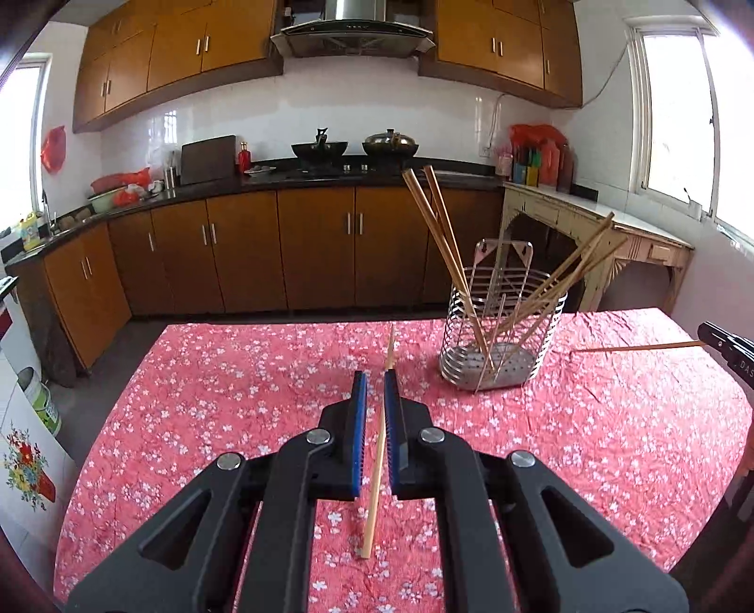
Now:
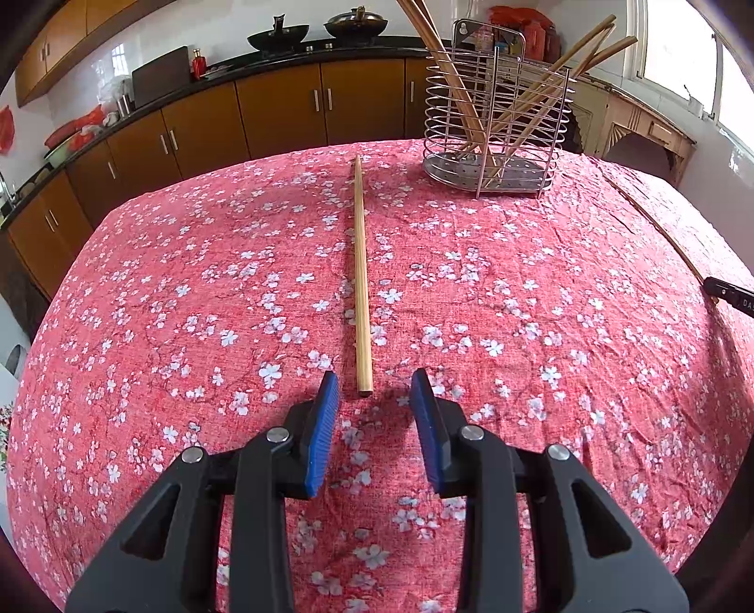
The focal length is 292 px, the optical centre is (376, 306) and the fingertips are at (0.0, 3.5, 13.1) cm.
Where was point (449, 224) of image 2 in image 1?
[451, 422]
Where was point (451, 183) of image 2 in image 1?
[457, 383]
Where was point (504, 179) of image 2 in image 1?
[499, 375]
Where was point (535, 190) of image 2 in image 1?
[521, 381]
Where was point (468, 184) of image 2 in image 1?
[470, 383]
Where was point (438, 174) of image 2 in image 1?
[449, 372]
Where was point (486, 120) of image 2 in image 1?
[492, 329]
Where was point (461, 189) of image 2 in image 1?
[464, 388]
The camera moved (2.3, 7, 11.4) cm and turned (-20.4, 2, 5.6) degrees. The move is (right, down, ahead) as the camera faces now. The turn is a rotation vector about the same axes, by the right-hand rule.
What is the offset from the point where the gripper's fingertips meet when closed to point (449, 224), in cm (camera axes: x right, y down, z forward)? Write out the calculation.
In image 1: (451, 422)
Lens distortion: too large to triangulate
Estimated depth ≈ 20.8 cm
Right of the camera ≈ 5.5 cm
Down from the camera ≈ -6.1 cm
From the fingertips = (right, down, depth) − fingertips = (5.5, -6.1, 20.8) − (0.0, 3.5, 13.1) = (5.5, -9.6, 7.7) cm
Between the fingers? no
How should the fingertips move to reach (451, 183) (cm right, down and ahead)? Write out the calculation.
In image 1: (457, 383)
Lens distortion: too large to triangulate
Estimated depth ≈ 23.4 cm
Right of the camera ≈ 6.6 cm
Down from the camera ≈ -10.8 cm
From the fingertips = (right, down, depth) − fingertips = (6.6, -10.8, 23.4) − (0.0, 3.5, 13.1) = (6.6, -14.3, 10.3) cm
Between the fingers? no
